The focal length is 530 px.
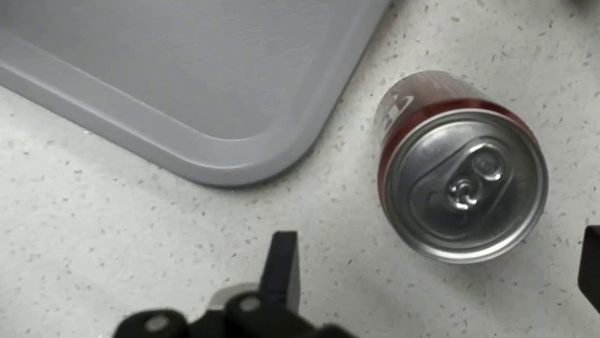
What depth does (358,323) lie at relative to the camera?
1.000ft

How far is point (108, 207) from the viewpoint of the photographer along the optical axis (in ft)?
0.991

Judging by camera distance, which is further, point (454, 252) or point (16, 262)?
point (16, 262)

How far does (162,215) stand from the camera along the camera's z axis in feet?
0.983

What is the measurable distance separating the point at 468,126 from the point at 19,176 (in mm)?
252

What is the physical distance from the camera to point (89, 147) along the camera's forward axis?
0.961 ft

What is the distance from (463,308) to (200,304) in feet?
0.506

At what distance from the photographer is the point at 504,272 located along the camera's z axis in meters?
0.285

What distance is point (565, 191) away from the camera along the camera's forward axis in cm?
26.9

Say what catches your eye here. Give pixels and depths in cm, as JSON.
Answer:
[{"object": "tray", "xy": [214, 148], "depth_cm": 27.8}]

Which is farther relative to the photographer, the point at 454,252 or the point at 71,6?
the point at 71,6

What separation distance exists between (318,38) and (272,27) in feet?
0.076

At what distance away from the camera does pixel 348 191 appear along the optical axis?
0.283 meters

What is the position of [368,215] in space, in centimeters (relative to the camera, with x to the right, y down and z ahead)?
(3.8, 2.6, 28.5)

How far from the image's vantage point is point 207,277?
0.308 meters

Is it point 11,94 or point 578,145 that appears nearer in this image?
point 578,145

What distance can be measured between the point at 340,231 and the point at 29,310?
0.642 ft

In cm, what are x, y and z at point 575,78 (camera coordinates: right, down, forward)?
(13.6, -4.5, 25.2)
